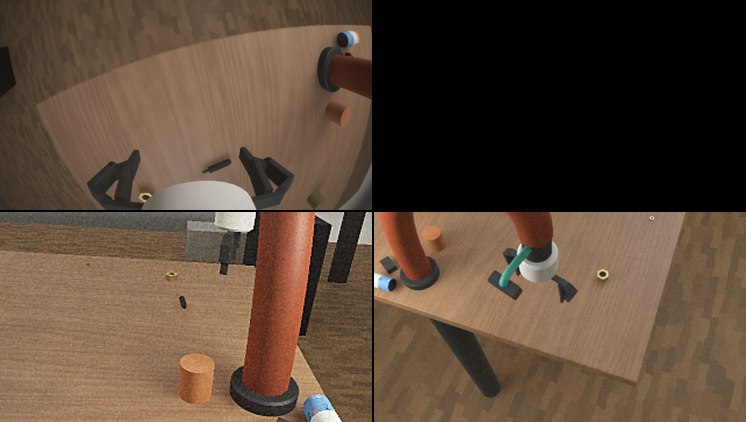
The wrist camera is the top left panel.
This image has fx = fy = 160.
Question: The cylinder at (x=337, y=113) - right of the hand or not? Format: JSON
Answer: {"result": true}

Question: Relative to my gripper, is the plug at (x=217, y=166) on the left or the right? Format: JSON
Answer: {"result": "right"}

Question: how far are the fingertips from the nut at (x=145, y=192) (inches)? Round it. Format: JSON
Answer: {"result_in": 6}

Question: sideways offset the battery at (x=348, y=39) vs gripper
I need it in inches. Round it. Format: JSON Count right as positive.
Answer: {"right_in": 12}

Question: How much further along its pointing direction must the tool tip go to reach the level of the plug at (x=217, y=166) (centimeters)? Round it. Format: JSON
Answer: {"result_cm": 7}

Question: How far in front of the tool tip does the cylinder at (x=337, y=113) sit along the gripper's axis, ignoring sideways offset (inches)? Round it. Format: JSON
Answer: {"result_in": 2}

